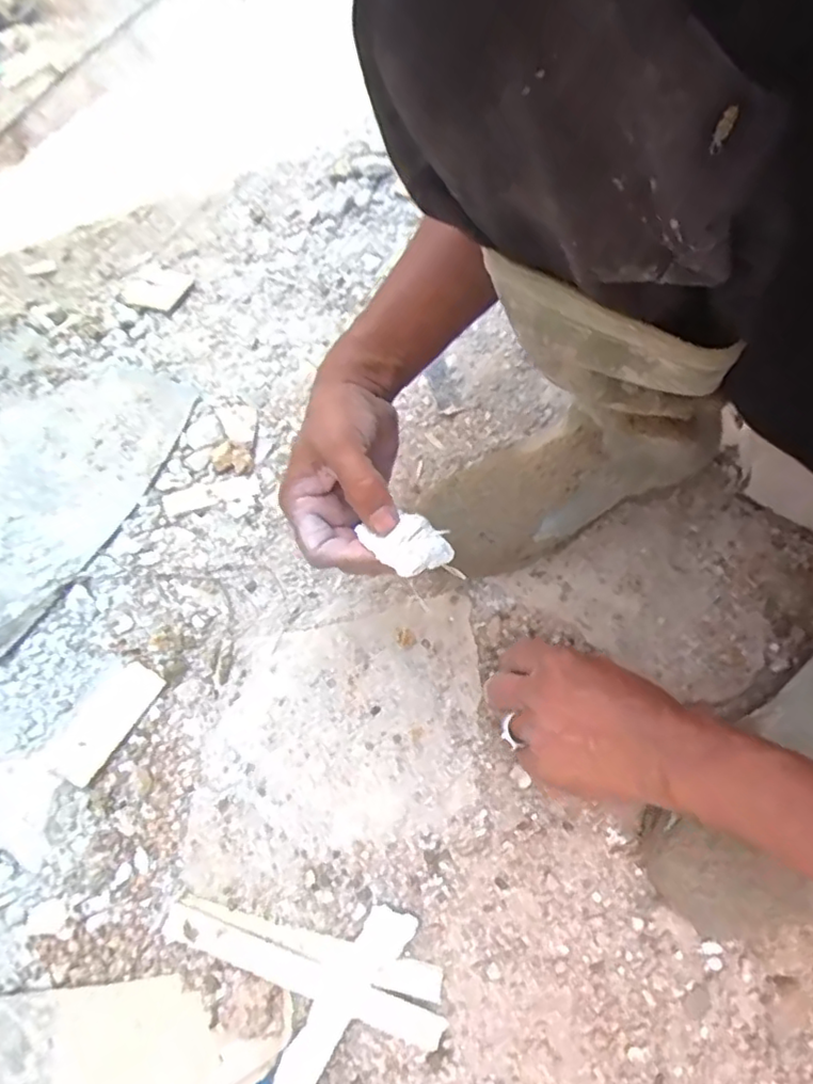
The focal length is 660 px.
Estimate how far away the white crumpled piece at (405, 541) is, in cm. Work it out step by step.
Opposite edges: (354, 530), (454, 556)
Real size ≈ 6.0 cm
Size in the image = √((454 - 354)² + (556 - 530)²) = 103 px
Distance = focal length · real size / size in the image = 660 · 6.0 / 103 = 38.4 cm
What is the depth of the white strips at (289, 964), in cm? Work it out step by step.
Opposite edges: (169, 909), (447, 1025)
Real size ≈ 18.1 cm
Size in the image = √((447 - 169)² + (1025 - 909)²) = 301 px
Distance = focal length · real size / size in the image = 660 · 18.1 / 301 = 39.7 cm
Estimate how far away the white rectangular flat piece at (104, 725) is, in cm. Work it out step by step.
Opposite edges: (144, 666), (59, 776)
Real size ≈ 10.4 cm
Size in the image = √((144 - 59)² + (776 - 666)²) = 139 px
Distance = focal length · real size / size in the image = 660 · 10.4 / 139 = 49.4 cm
